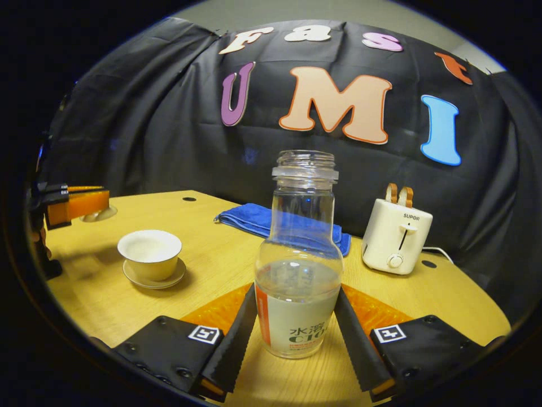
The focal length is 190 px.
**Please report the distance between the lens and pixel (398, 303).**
~7.7 in

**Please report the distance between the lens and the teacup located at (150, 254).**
~7.4 in

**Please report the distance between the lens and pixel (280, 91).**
~22.3 in

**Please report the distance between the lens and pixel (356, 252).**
~16.3 in

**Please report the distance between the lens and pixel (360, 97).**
~17.7 in

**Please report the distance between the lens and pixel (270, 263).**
~3.8 in

